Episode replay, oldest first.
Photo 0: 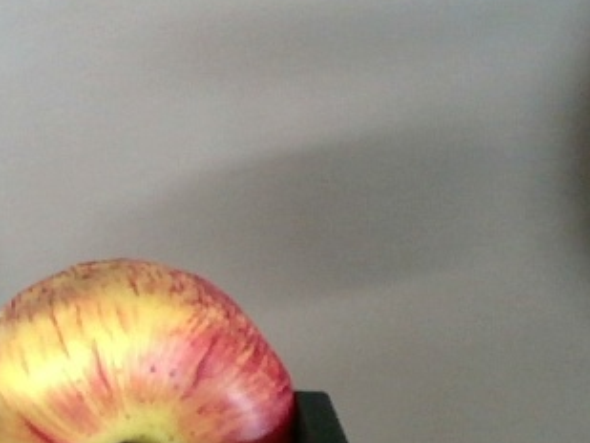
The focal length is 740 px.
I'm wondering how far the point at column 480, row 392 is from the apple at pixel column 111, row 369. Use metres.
0.311 metres
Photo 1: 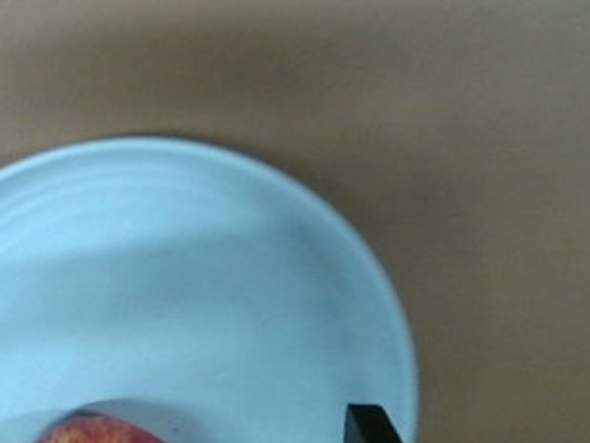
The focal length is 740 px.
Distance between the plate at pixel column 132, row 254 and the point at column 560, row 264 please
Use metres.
0.170 metres
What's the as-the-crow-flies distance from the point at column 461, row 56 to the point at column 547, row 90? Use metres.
0.037 metres
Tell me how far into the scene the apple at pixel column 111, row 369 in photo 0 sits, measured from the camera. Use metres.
0.135 metres
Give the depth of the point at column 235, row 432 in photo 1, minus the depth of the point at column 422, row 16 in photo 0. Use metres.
-0.061 metres
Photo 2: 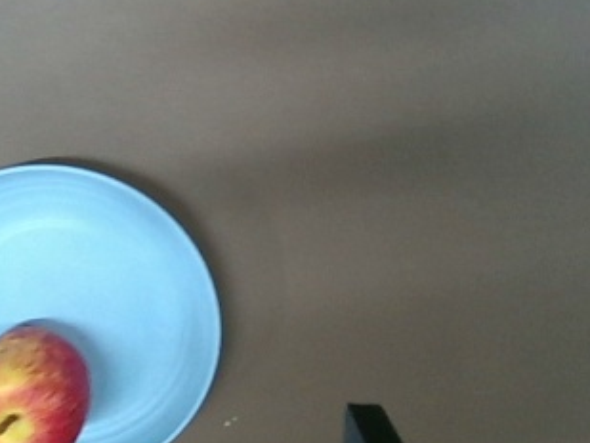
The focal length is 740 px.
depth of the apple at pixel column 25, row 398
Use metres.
0.387 metres
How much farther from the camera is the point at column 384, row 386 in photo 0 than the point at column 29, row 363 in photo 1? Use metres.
0.135 metres
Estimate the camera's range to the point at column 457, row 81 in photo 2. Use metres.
0.441 metres
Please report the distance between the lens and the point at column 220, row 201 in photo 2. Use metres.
0.440 metres
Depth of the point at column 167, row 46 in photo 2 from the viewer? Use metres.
0.411 metres
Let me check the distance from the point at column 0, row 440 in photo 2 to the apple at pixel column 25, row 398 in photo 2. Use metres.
0.033 metres
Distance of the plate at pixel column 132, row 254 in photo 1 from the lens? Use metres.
0.264 metres
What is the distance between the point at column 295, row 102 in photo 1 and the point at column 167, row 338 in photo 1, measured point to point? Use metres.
0.099 metres
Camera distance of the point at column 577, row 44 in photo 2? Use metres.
0.445 metres
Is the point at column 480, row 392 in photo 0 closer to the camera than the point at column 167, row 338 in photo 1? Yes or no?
no
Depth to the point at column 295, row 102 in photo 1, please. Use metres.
0.272 metres
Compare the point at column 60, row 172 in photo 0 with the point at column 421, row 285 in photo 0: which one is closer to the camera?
the point at column 60, row 172 in photo 0
